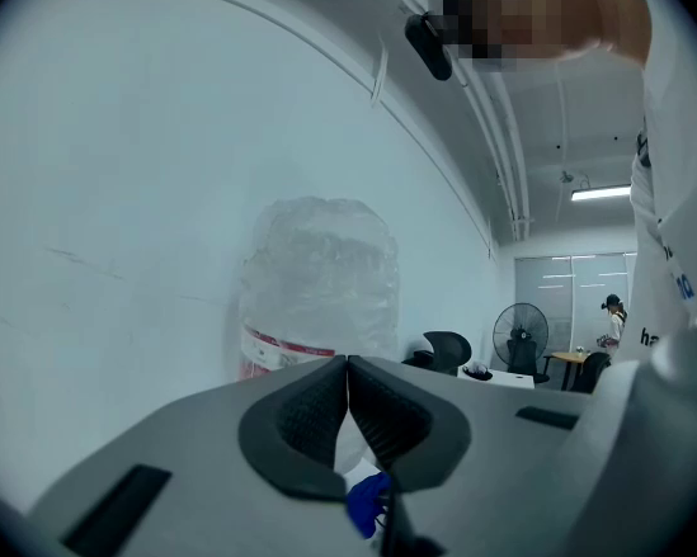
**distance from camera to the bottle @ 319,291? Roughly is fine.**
The depth is 20 centimeters.

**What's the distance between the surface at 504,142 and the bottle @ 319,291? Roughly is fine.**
Around 209 centimeters.

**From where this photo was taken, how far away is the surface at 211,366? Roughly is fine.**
The surface at 211,366 sits about 29 centimeters away.

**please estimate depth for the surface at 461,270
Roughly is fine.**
Its depth is about 132 centimeters.

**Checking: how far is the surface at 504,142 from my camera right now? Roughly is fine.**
I'd estimate 117 centimeters.

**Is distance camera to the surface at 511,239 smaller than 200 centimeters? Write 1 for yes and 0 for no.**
0

